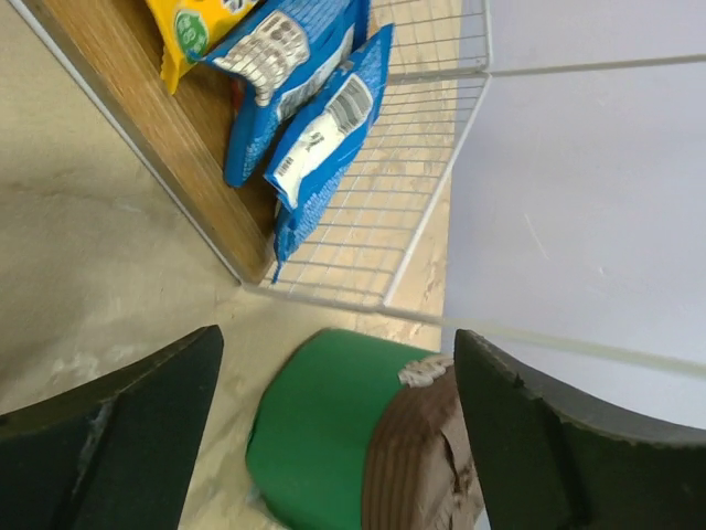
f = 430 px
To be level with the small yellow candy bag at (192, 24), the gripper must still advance 7.2 cm.
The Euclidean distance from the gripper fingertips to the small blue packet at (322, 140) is 9.3 cm.
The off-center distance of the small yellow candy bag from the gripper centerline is 4.6 cm to the left.
